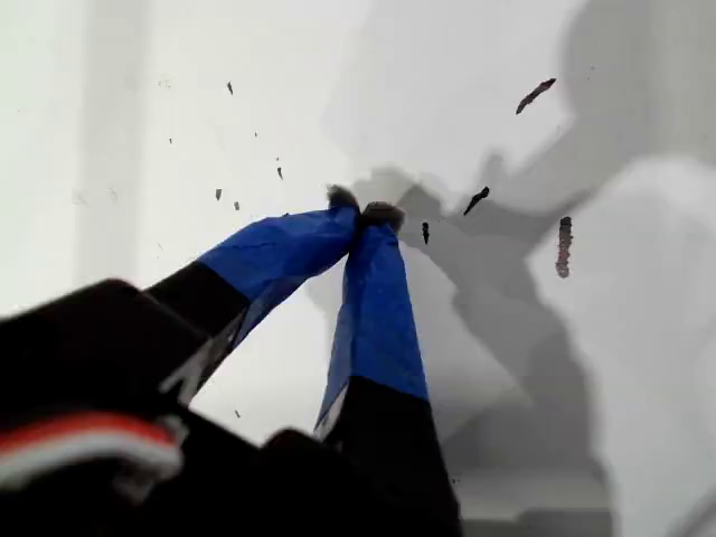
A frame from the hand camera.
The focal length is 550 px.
(1) Camera-to-point at column 373, row 190 range? Reply in plain English.
Solution: The camera is separated from the point at column 373, row 190 by 18.4 centimeters.
